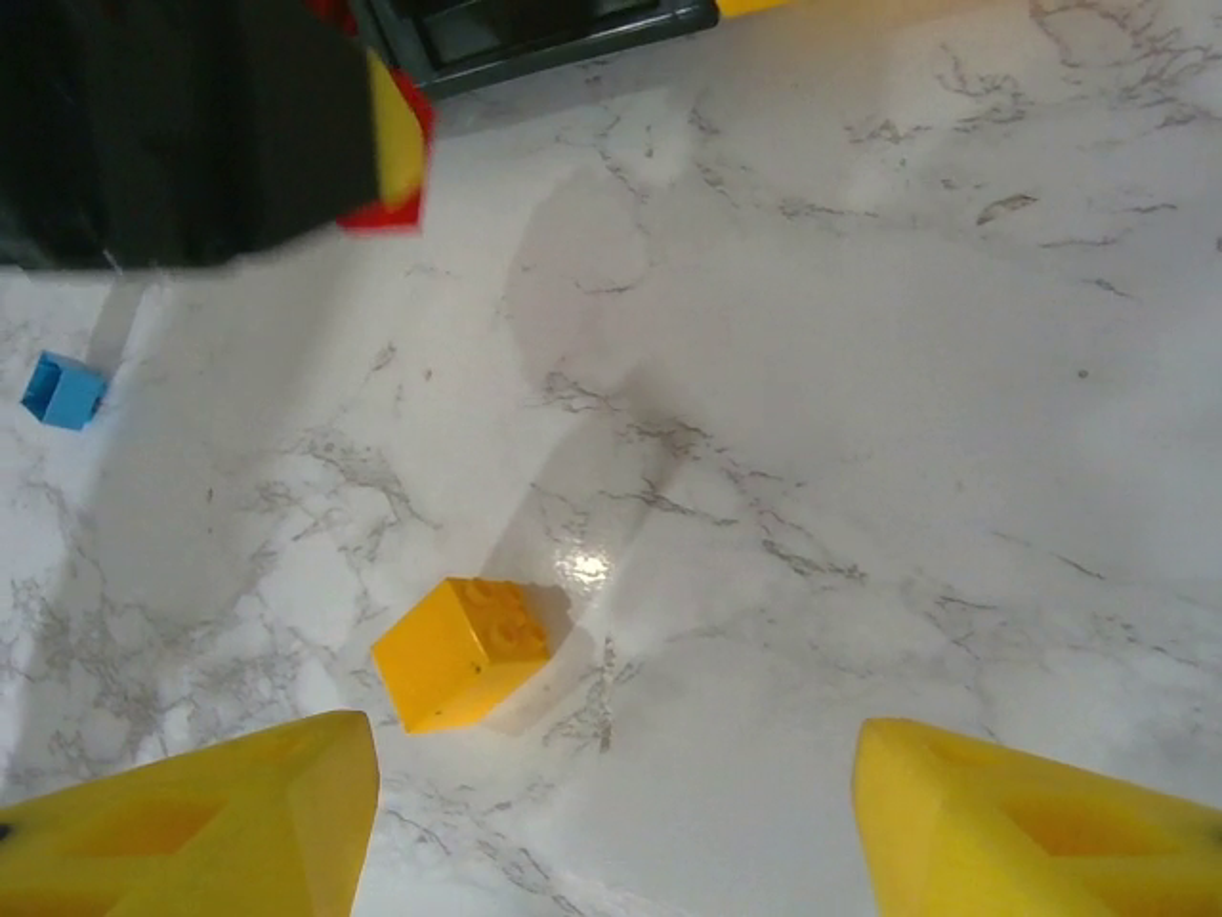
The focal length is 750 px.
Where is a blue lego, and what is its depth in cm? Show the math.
Location: (65, 390)
Endpoints: (31, 379), (96, 407)
Size in pixels = sqrt((96 - 31)^2 + (407 - 379)^2) = 71 px
Physical size: about 3.9 cm
Depth = focal length * physical size / size in pixels = 750 * 3.9 / 71 = 41.2 cm
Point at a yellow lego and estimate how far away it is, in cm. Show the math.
Location: (468, 644)
Endpoints: (395, 707), (524, 597)
Size in pixels = sqrt((524 - 395)^2 + (707 - 597)^2) = 170 px
Physical size: about 5.2 cm
Depth = focal length * physical size / size in pixels = 750 * 5.2 / 170 = 22.9 cm
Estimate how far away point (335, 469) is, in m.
0.308
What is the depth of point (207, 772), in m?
0.074
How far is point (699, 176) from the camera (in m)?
0.249
